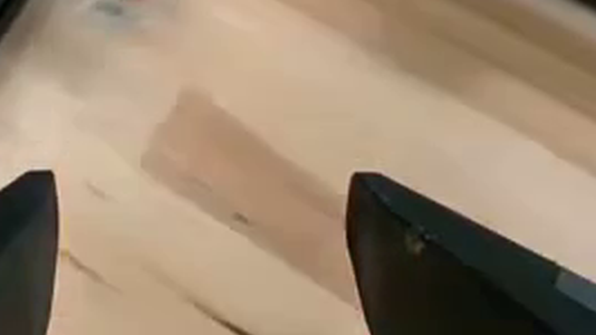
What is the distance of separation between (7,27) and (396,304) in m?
0.136

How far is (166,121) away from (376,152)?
0.053m

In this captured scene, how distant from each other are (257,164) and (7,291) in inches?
4.44

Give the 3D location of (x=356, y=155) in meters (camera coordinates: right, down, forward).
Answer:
(0.013, -0.003, 0.188)

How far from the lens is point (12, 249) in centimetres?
7.6

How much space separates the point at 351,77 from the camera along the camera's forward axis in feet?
0.621

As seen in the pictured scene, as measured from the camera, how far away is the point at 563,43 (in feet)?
0.637

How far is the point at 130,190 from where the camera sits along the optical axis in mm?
182

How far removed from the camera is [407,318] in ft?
0.309

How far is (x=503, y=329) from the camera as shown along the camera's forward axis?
7.6cm

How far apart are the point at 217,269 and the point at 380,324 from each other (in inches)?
3.42

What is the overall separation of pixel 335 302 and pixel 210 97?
59 mm

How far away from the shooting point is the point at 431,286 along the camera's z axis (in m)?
0.088

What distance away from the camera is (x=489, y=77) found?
0.192 metres

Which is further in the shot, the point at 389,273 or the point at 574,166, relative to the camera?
the point at 574,166

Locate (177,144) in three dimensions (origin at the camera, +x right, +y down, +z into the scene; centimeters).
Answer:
(-3.1, -0.6, 18.4)

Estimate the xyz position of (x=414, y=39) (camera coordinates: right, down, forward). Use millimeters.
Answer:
(29, -33, 192)

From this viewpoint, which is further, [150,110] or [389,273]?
[150,110]

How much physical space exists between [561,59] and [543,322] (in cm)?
13.6

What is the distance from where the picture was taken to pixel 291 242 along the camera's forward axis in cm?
18.4
